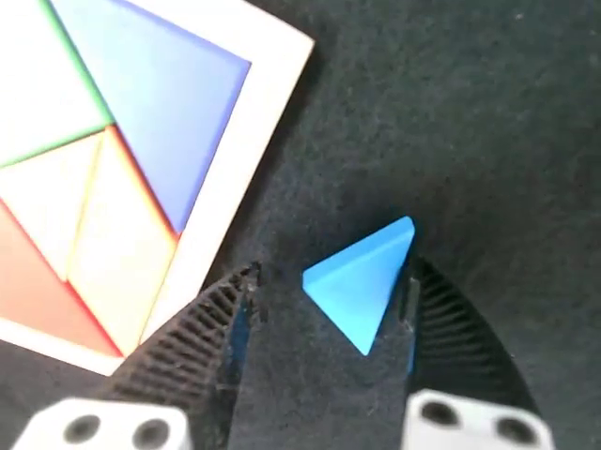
(1) Straight-line distance, the small light blue triangle at x=362, y=280 to the spot at x=211, y=187?
Solution: The distance is about 49mm.
(2) Give me the depth of the small light blue triangle at x=362, y=280.
Solution: 121mm from the camera.
(3) between the spot at x=187, y=129 and the spot at x=374, y=303 which is further from camera
Solution: The spot at x=374, y=303 is the farther one.
(4) What's the camera's distance to the spot at x=408, y=277?
Solution: 117mm from the camera.
(5) The spot at x=516, y=85 — depth?
Solution: Roughly 102mm.
